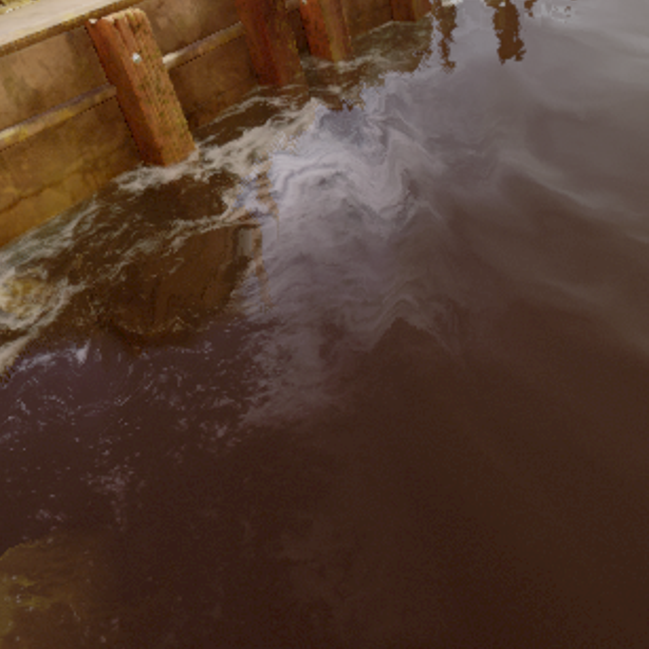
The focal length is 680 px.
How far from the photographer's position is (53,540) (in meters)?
4.73

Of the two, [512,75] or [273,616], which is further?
[512,75]

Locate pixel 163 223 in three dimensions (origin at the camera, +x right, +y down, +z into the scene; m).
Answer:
(-1.72, -1.14, 7.43)

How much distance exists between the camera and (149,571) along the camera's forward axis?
392cm

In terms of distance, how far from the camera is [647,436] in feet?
13.5

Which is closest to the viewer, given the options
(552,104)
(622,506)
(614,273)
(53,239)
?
(622,506)

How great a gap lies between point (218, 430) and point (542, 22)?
337 inches

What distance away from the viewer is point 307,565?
13.4 feet

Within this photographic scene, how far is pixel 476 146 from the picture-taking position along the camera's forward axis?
24.8 feet

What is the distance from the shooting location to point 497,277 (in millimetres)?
5631

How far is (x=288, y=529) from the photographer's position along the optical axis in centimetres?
430

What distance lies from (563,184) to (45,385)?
512 centimetres

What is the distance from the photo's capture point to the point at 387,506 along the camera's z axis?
4.24m

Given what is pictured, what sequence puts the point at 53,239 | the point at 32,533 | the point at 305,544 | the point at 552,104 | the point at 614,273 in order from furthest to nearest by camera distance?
1. the point at 552,104
2. the point at 53,239
3. the point at 614,273
4. the point at 32,533
5. the point at 305,544

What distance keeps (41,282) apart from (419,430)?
379 cm

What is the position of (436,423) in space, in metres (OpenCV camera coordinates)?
(0.77, 0.64, 4.61)

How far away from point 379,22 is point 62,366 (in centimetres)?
607

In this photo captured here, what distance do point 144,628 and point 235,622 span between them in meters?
0.44

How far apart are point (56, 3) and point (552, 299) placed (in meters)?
5.83

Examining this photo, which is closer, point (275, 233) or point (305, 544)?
point (305, 544)

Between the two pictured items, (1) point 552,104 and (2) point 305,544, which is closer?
(2) point 305,544

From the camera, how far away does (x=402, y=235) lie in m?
6.48

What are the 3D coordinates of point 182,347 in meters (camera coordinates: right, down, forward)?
(-1.19, 0.16, 5.97)
